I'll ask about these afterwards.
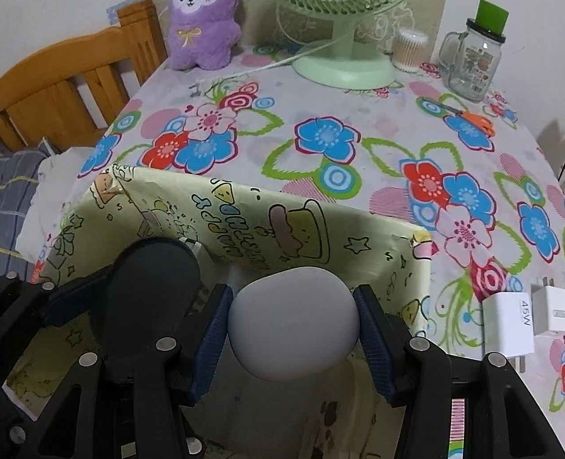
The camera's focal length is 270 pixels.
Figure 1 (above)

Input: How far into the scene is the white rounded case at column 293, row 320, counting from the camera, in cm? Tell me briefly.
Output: Somewhere near 10.0 cm.
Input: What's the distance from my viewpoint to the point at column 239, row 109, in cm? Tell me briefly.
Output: Roughly 32.7 cm.
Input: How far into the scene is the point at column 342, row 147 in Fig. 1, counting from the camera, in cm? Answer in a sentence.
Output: I'd say 28.5 cm.
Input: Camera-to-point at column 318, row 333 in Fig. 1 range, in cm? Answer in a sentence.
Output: Its depth is about 9.7 cm.
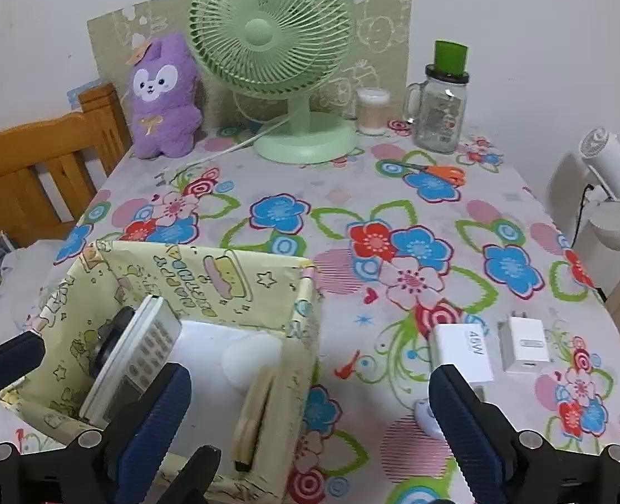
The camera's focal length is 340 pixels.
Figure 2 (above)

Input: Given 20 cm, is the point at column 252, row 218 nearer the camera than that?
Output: no
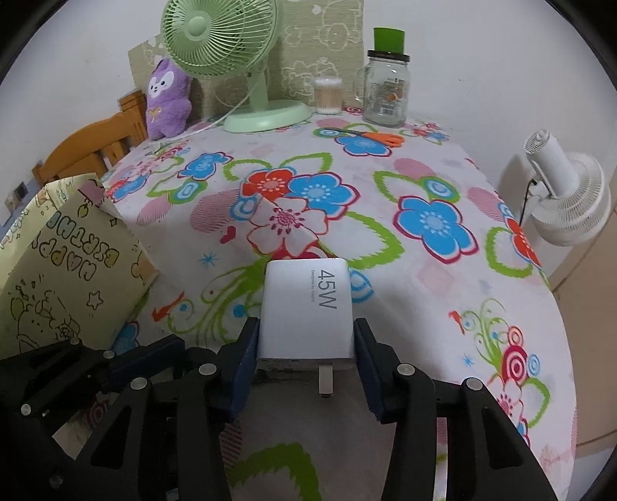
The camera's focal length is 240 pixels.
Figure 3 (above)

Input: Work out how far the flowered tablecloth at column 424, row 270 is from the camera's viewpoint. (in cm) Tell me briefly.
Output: Roughly 15.4 cm from the viewpoint.
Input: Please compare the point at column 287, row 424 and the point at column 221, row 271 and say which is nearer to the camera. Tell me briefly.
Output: Closer: the point at column 287, row 424
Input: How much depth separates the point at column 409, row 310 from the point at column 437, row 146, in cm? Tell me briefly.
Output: Around 16.2 cm, I think.
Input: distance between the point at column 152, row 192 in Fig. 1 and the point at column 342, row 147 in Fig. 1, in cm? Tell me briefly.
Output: Best guess: 20.8 cm.
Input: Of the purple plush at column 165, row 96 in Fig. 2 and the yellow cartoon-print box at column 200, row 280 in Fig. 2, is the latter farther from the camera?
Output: no
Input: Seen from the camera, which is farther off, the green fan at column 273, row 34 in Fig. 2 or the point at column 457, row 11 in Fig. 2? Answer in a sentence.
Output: The point at column 457, row 11 in Fig. 2 sits farther back.
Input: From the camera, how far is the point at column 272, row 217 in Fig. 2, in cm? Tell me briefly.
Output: Estimated at 41.5 cm.
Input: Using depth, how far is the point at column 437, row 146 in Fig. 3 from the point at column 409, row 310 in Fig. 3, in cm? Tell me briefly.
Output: Roughly 30.2 cm.
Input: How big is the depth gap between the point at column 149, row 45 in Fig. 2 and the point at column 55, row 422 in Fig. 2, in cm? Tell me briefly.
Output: Around 33.4 cm deeper.
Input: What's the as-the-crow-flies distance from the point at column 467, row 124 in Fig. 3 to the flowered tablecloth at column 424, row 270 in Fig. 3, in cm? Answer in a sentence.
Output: My estimate is 52.7 cm.
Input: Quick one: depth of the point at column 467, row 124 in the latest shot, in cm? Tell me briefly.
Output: Roughly 40.3 cm from the viewpoint.
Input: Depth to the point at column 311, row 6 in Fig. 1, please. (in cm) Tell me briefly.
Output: Approximately 24.5 cm.
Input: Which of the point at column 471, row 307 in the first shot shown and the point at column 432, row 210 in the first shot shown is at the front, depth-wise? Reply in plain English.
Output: The point at column 471, row 307 in the first shot shown, by the look of it.
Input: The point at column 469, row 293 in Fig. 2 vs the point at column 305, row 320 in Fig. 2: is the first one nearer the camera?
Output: no
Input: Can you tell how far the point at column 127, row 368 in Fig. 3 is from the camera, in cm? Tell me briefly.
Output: 8.4 cm or so.
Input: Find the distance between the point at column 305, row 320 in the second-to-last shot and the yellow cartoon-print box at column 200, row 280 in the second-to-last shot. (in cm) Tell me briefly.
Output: Best guess: 9.8 cm.
